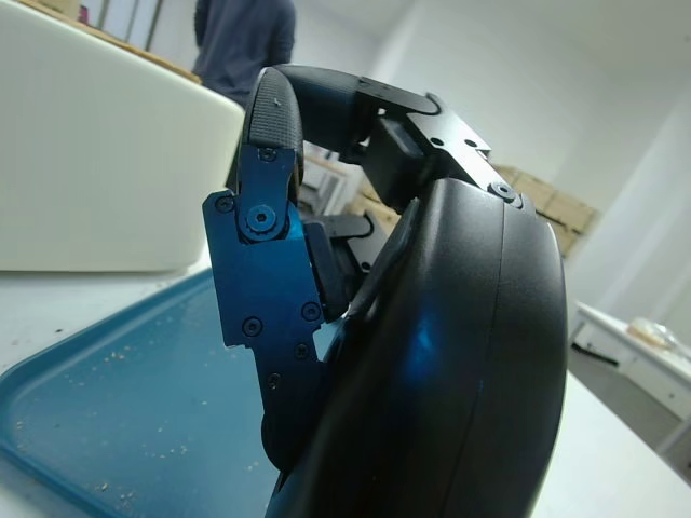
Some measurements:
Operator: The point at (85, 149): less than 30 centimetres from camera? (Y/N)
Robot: Y.
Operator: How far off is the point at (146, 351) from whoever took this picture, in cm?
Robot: ~20.6 centimetres.
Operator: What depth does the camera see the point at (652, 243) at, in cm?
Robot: ~311.8 centimetres.
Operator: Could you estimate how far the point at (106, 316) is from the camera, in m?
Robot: ~0.222 metres.
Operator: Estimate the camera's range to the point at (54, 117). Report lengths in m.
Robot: ~0.189 metres.
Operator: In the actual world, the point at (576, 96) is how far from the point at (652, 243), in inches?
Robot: ~63.6 inches.
